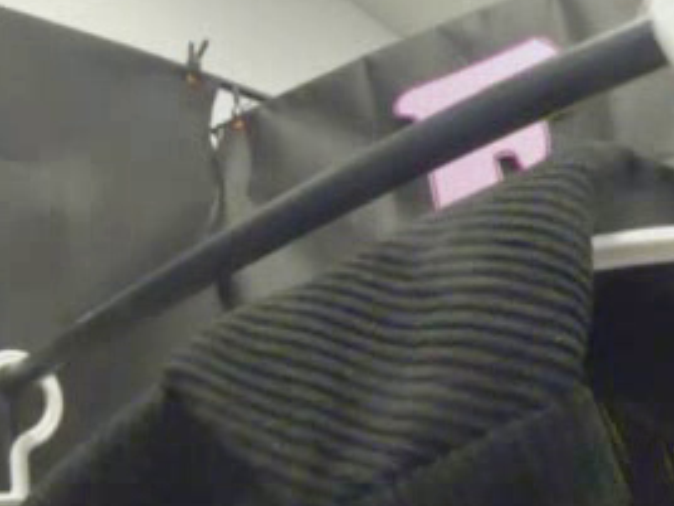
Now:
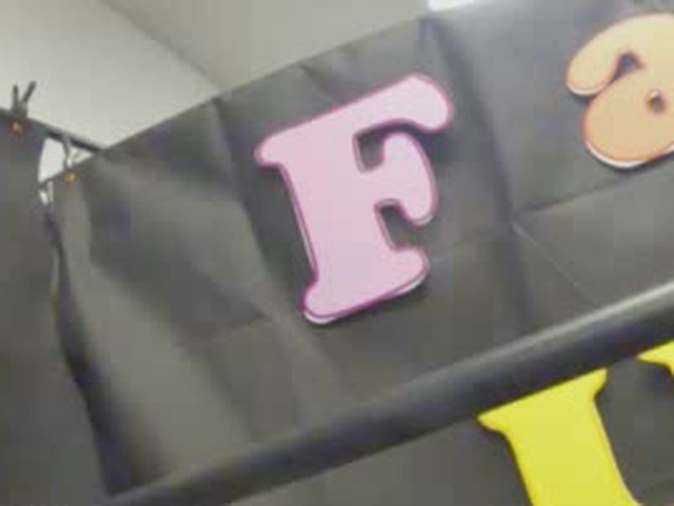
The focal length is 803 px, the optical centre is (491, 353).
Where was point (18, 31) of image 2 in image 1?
[219, 1]
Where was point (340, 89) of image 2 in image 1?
[473, 49]
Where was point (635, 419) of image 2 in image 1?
out of view
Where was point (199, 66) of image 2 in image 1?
[403, 29]
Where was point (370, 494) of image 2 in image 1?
hidden
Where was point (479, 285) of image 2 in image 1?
hidden
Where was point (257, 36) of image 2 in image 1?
[457, 1]
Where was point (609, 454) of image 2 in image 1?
out of view
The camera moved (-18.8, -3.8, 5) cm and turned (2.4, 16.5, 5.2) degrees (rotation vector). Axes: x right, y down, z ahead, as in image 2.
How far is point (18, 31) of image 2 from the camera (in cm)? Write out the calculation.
Match in image 1: (219, 1)
Lens distortion: too large to triangulate
Depth ≈ 158.7 cm
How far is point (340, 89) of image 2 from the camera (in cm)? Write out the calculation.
Match in image 1: (473, 49)
Lens distortion: too large to triangulate
Depth ≈ 107.9 cm
